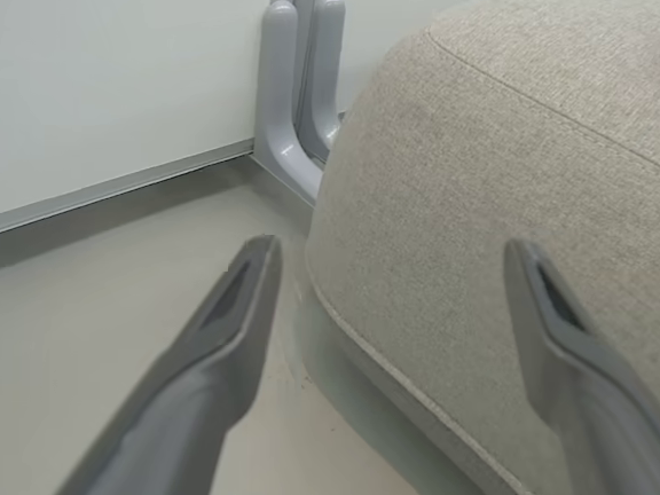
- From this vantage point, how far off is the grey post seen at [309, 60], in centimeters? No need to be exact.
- around 63 centimeters
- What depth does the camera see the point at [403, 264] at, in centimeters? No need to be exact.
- around 35 centimeters
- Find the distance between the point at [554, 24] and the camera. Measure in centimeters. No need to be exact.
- around 31 centimeters
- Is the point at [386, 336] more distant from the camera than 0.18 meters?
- yes
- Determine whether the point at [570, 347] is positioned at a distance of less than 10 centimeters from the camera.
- yes
